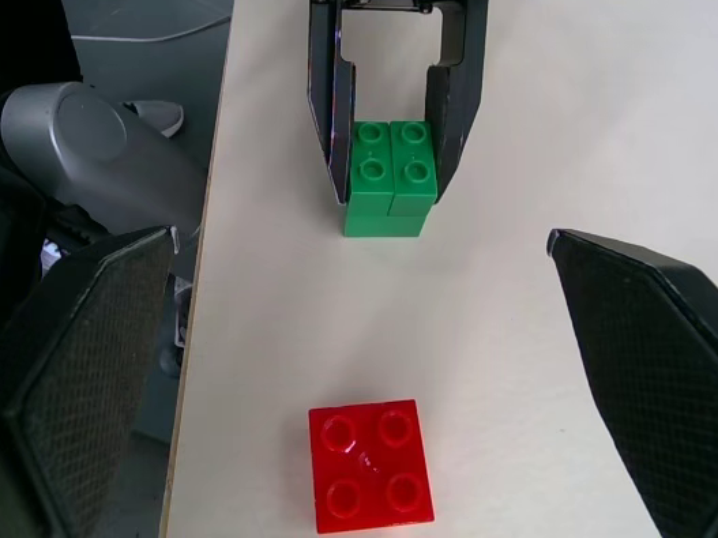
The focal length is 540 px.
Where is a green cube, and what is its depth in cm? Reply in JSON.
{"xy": [414, 198], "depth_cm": 19.6}
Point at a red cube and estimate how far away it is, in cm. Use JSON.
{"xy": [367, 446], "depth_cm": 14.3}
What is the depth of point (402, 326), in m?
0.213
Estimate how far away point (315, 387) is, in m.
0.201
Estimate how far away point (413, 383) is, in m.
0.202
